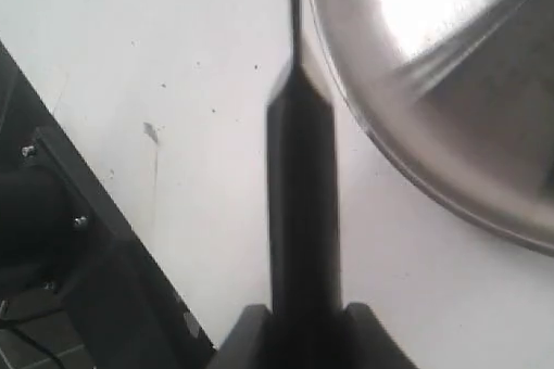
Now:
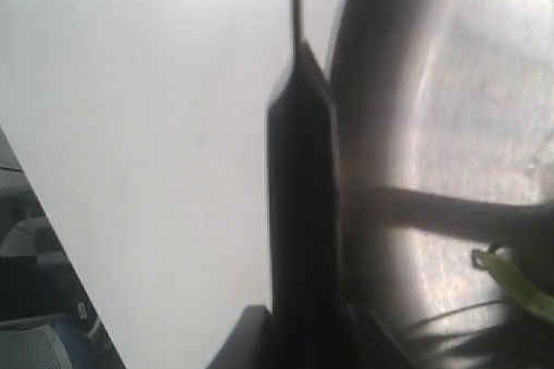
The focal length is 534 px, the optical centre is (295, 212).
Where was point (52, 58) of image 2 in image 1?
out of view
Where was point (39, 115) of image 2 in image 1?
out of view
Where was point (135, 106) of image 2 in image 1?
out of view
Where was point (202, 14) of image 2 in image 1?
out of view
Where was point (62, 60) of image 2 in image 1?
out of view
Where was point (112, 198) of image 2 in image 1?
out of view
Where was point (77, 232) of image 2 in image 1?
out of view
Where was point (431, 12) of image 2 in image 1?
out of view
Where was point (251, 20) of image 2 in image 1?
out of view
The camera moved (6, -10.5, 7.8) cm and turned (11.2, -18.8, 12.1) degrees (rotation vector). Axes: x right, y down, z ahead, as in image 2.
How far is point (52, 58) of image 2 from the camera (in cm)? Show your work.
Same point in image 1: out of view, so can't triangulate
Depth ≈ 44.6 cm
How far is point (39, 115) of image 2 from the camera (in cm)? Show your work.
Same point in image 1: out of view, so can't triangulate
Depth ≈ 49.8 cm
